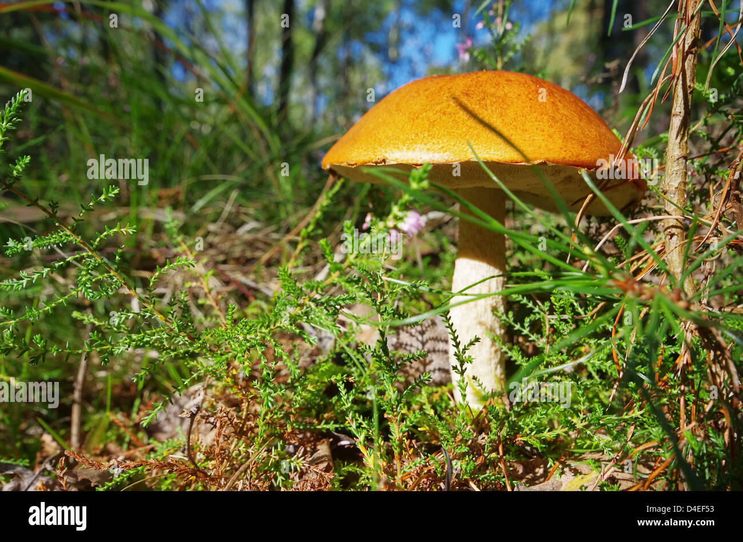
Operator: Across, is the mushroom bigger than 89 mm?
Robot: Yep
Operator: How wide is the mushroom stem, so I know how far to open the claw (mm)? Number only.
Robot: 22
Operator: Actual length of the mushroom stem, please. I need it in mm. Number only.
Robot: 99
